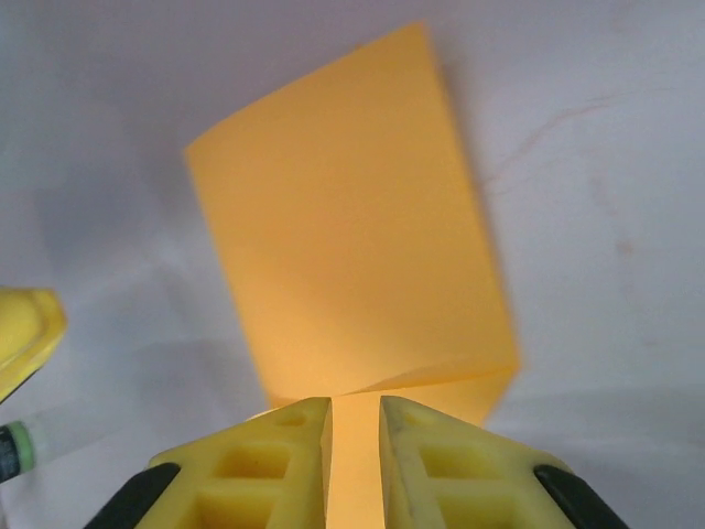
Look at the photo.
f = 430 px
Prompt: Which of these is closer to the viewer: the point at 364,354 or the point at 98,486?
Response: The point at 364,354.

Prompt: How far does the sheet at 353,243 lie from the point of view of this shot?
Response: 14.3 cm.

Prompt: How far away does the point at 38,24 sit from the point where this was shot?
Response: 26.9 cm.

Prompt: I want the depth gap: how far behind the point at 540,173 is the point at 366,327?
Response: 3.5 cm.

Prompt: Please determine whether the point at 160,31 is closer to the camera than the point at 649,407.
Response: No.

